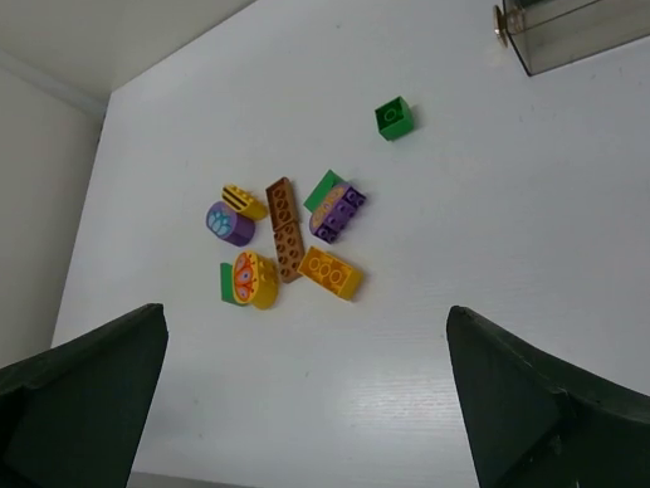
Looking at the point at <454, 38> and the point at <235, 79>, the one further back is the point at <235, 79>.
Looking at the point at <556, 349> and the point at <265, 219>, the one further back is the point at <265, 219>.
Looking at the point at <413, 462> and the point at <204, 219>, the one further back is the point at <204, 219>.
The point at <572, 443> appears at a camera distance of 7 cm.
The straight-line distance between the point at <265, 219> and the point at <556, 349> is 36 cm.
